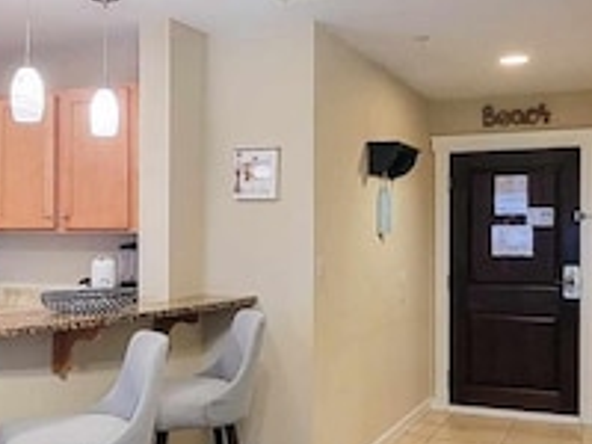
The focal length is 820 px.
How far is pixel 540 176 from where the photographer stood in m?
6.25

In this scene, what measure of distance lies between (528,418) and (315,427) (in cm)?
269

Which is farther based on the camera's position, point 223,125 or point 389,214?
point 389,214

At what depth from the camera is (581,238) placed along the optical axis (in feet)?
20.1

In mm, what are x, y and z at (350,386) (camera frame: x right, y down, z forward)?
(270, 891, 4572)

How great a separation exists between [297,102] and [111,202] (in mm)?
1124

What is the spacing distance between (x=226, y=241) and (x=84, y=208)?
816 mm

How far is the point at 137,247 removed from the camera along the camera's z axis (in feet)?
14.3

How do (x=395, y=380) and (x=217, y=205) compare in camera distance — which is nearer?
(x=217, y=205)

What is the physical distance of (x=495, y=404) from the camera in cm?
639

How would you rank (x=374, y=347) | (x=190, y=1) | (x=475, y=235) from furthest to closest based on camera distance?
(x=475, y=235) → (x=374, y=347) → (x=190, y=1)

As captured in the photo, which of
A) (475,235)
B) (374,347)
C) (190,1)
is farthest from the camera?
(475,235)

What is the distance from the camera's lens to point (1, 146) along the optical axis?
14.9 ft

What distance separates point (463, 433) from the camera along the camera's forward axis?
18.7 feet

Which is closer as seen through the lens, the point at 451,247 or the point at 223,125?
the point at 223,125

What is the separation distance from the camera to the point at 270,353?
4070 millimetres

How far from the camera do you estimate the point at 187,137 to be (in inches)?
160

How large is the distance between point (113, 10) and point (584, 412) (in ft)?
14.4

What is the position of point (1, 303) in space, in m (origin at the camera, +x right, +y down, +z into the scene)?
(-1.81, 0.50, 4.81)

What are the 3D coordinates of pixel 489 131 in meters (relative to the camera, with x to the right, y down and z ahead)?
(1.41, -0.69, 6.35)

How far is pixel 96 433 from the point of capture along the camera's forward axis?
258 cm

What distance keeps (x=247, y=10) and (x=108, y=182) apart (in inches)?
46.7

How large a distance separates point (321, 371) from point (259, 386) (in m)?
0.32
